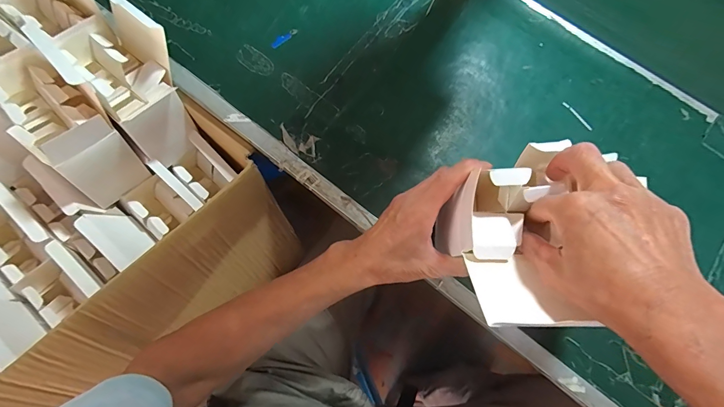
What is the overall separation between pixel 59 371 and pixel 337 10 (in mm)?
560

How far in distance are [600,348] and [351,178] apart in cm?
34.0

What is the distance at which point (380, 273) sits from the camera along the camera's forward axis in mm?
354

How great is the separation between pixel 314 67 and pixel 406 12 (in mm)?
161

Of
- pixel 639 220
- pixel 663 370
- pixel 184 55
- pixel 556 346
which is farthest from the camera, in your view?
pixel 184 55

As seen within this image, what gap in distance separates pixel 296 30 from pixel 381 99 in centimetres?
16.3

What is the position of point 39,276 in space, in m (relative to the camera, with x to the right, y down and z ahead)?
(-0.433, 0.099, 0.487)

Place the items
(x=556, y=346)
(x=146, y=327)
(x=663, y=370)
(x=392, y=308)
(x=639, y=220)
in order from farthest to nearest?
(x=392, y=308)
(x=146, y=327)
(x=556, y=346)
(x=639, y=220)
(x=663, y=370)

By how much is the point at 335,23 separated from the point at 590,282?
45.6cm

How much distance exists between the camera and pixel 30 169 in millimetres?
475

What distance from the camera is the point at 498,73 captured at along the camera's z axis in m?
0.492

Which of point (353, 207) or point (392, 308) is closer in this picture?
point (353, 207)

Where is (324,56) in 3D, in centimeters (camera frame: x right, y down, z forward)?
(-5.2, -20.3, 50.0)

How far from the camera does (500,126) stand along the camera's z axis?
0.474 meters

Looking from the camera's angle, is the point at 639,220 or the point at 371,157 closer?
the point at 639,220

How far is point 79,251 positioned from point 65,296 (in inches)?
2.58

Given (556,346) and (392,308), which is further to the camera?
(392,308)

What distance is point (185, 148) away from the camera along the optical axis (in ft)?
1.795

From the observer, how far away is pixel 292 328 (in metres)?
0.369

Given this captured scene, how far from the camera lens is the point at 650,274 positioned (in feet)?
0.699

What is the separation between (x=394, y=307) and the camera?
1.106 metres

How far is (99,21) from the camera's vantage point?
46.6cm

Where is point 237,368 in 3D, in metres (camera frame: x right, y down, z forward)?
(-0.124, 0.164, 0.360)
